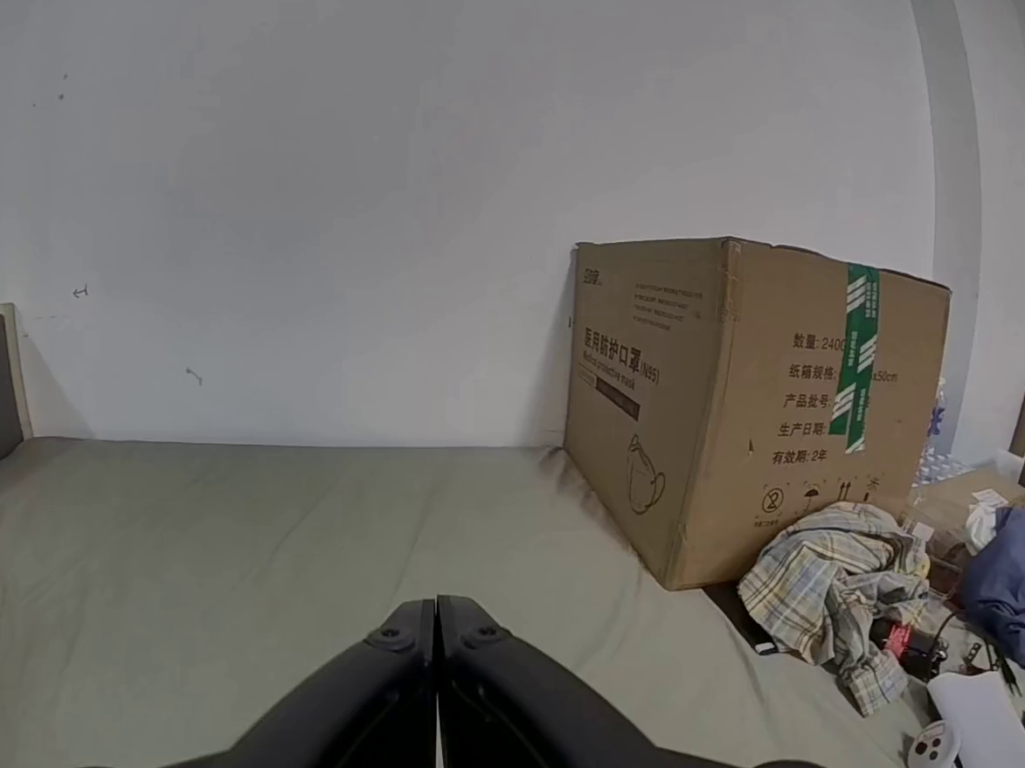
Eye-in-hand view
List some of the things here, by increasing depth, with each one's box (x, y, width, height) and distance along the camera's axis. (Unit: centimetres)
- plaid shirt: [738, 502, 192, 213], 48.6 cm
- large cardboard box: [565, 238, 385, 351], 57.0 cm

